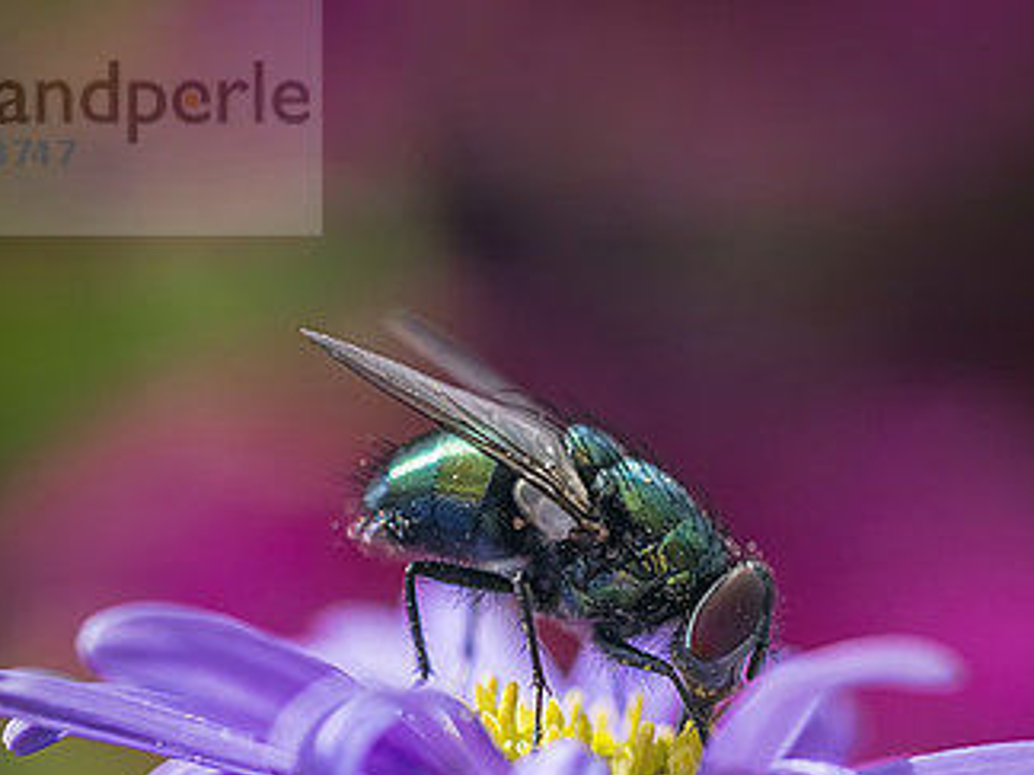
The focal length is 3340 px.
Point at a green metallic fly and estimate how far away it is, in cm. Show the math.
Pixel: (556, 527)
Edge pixels: (307, 336), (761, 661)
Size in pixels = √((761 − 307)² + (661 − 336)²) = 558 px
Real size ≈ 1.1 cm
Distance = focal length × real size ÷ size in pixels = 3340 × 1.1 ÷ 558 = 6.6 cm
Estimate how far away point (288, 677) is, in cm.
5.6
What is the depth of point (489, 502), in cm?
7.0
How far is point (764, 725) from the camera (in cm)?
5.9
